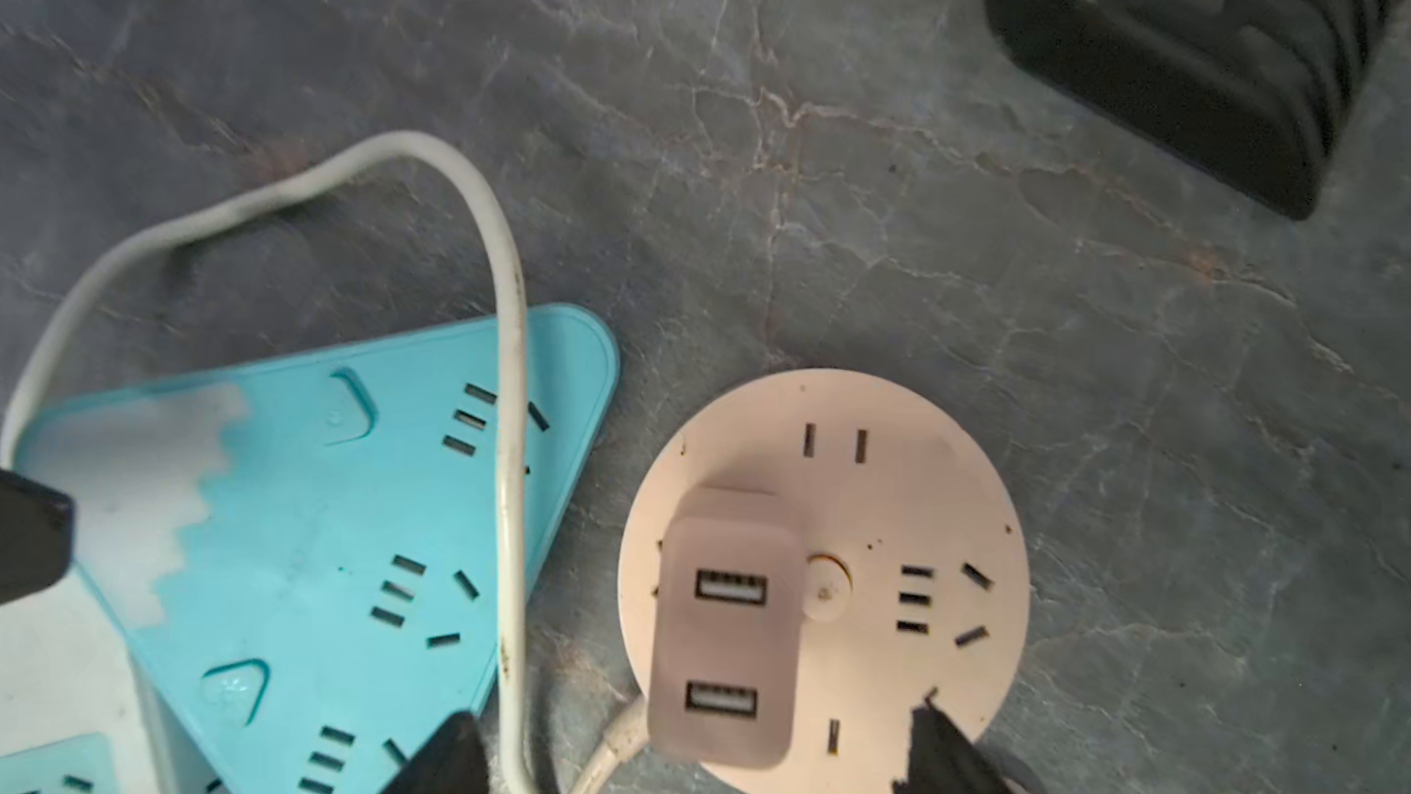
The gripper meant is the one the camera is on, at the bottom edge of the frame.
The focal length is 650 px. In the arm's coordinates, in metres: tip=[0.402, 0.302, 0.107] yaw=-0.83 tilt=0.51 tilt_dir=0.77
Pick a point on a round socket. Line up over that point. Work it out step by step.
Round socket: at (892, 482)
Going straight down, the gripper lands at: (689, 706)
Gap right in the image ≈ 0.049 m
Gap up in the image ≈ 0.033 m
Image right, in the arm's axes = (cos(yaw), sin(yaw)) = (cos(-0.83), sin(-0.83)) = (0.675, -0.738)
Image up, in the arm's axes = (-sin(yaw), cos(yaw)) = (0.738, 0.675)
Move = gap right × image right + gap up × image up = 0.049 × (0.675, -0.738) + 0.033 × (0.738, 0.675) = (0.057, -0.014) m
Goal = tip + move = (0.402, 0.302) + (0.057, -0.014) = (0.459, 0.288) m
Length of the move = √(0.057² + (-0.014)²) = 0.059 m
Lined up before moving (within 0.02 m)? 0.059 ≥ 0.02, so no
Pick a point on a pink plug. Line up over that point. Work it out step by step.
Pink plug: at (722, 633)
Going straight down, the gripper lands at: (689, 706)
Gap right in the image ≈ 0.005 m
Gap up in the image ≈ 0.012 m
Image right, in the arm's axes = (cos(yaw), sin(yaw)) = (cos(-0.83), sin(-0.83)) = (0.675, -0.738)
Image up, in the arm's axes = (-sin(yaw), cos(yaw)) = (0.738, 0.675)
Move = gap right × image right + gap up × image up = 0.005 × (0.675, -0.738) + 0.012 × (0.738, 0.675) = (0.012, 0.004) m
Goal = tip + move = (0.402, 0.302) + (0.012, 0.004) = (0.414, 0.306) m
Length of the move = √(0.012² + 0.004²) = 0.013 m
Lined up before moving (within 0.02 m)? 0.013 < 0.02, so yes
